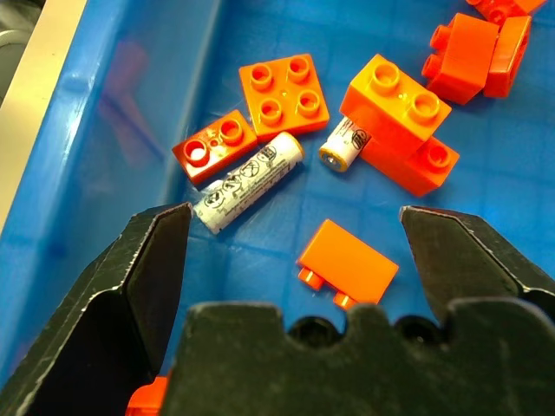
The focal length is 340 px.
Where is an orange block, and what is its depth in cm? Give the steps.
Location: (284, 95)
Endpoints: (248, 106), (320, 88)
Span in the image = sqrt((320 - 248)**2 + (106 - 88)**2) = 74 px
Actual span ~ 3.0 cm
Distance from the camera = focal length * actual span / span in the image = 340 * 3.0 / 74 = 13.8 cm
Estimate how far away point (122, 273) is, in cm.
6.1
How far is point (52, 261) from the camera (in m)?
0.075
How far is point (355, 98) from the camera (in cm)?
11.4
